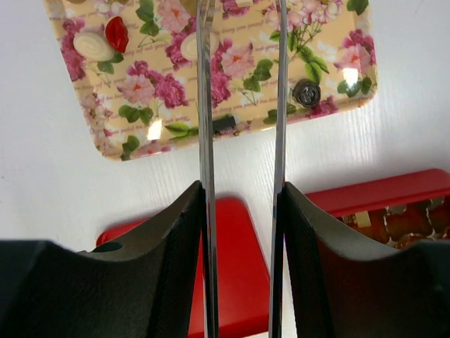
To hold on to the red sweet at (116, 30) with a single half-width crop, which side should I cut away, left or right?
right
If each half of the frame held a separate inventory, which half's inventory, left or right, would contain the flowered tray at (136, 96)?
left
